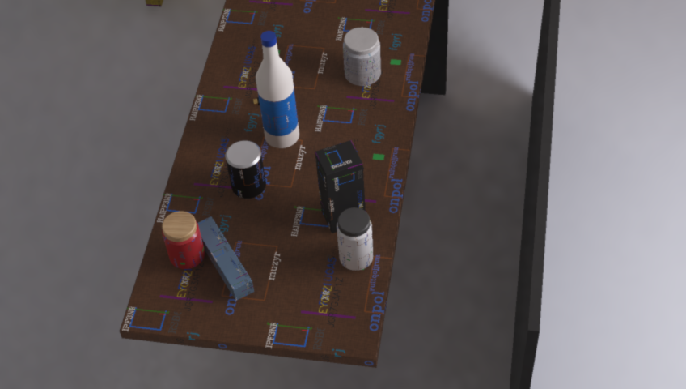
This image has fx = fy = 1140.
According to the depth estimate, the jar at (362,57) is 2.51 m from the camera.
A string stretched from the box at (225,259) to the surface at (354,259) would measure 0.26 m.
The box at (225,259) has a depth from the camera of 2.26 m.
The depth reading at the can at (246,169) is 2.32 m.
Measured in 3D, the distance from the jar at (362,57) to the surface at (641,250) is 1.05 m.
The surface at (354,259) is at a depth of 2.24 m.
